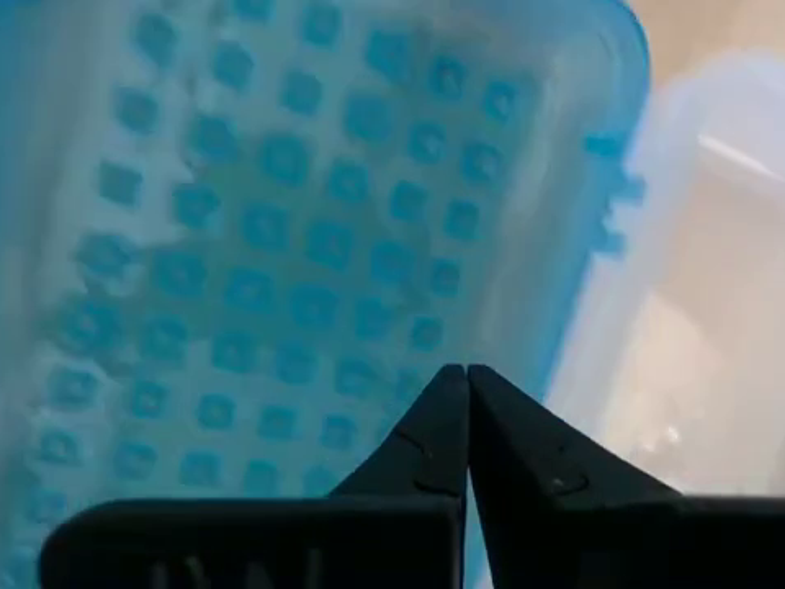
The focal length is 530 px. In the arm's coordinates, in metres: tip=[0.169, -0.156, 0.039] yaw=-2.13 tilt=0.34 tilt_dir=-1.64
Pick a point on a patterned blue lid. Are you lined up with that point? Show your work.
Patterned blue lid: at (260, 246)
Going straight down, the gripper lands at: (401, 338)
Error right in the image: about -0.037 m
Error up in the image: about 0.027 m
Image right, in the arm's axes = (cos(yaw), sin(yaw)) = (cos(-2.13), sin(-2.13)) = (-0.531, -0.848)
Image up, in the arm's axes = (-sin(yaw), cos(yaw)) = (0.848, -0.531)
Move = error right * image right + error up * image up = -0.037 * (-0.531, -0.848) + 0.027 * (0.848, -0.531) = (0.043, 0.017) m
New position = tip + move = (0.169, -0.156) + (0.043, 0.017) = (0.212, -0.139) m
Distance to move = sqrt(0.043^2 + 0.017^2) = 0.046 m
Lined up (within 0.02 m)? 0.046 >= 0.02, so no
